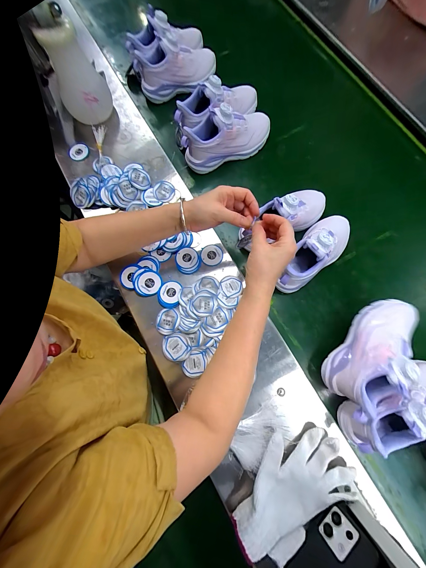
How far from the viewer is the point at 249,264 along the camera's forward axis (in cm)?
33.1

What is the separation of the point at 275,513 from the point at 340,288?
16.16 inches

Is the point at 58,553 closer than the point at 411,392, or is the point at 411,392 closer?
the point at 58,553

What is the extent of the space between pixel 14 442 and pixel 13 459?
0.015 meters

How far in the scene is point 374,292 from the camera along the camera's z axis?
1.569ft

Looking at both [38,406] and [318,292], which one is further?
[318,292]

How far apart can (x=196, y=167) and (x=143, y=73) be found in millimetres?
263

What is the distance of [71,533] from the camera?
0.460ft

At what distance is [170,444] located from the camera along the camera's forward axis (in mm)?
233

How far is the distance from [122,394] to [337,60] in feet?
2.905

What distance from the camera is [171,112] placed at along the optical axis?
57.1cm

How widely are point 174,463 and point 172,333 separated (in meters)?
0.229

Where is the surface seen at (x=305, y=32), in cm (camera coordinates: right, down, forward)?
(23.9, -65.3, 58.5)

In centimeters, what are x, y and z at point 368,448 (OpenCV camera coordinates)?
(23.4, 24.8, 34.0)

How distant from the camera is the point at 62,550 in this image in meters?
0.133

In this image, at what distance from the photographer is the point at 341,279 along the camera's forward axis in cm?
48.6

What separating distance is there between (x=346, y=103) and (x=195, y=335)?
727 mm

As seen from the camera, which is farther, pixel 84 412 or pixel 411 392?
pixel 411 392

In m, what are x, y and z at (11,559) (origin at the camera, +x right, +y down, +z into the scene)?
(-0.102, 0.140, 0.115)

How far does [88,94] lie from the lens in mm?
476

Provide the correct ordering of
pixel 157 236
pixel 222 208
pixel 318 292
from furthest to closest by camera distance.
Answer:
pixel 318 292 → pixel 157 236 → pixel 222 208

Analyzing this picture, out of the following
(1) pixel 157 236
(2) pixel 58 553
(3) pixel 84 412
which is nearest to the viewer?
(2) pixel 58 553

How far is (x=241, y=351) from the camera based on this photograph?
316 millimetres
